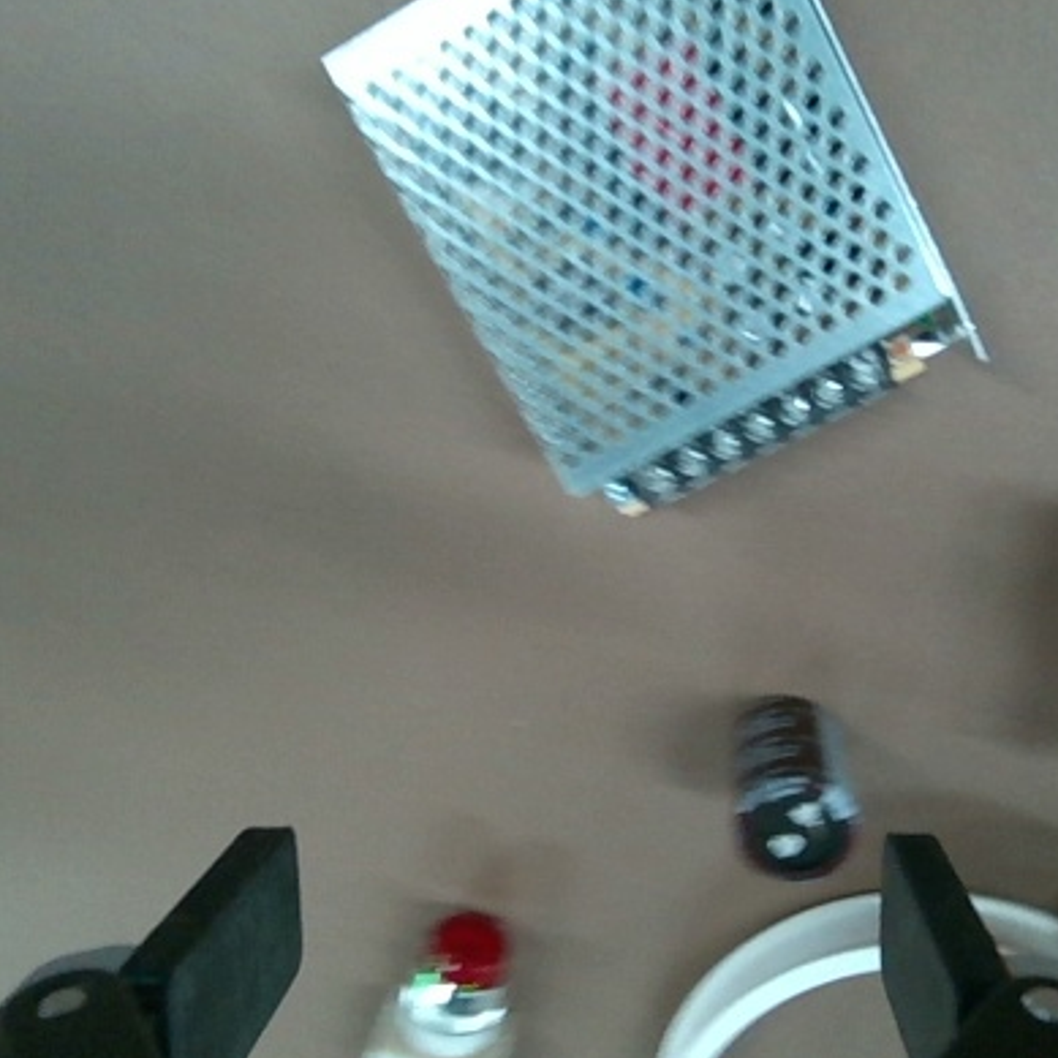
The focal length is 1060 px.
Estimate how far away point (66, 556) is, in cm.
29.9
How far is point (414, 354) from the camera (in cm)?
27.8
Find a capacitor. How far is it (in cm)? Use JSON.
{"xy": [792, 787], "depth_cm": 25.3}
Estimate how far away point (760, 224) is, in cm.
22.8
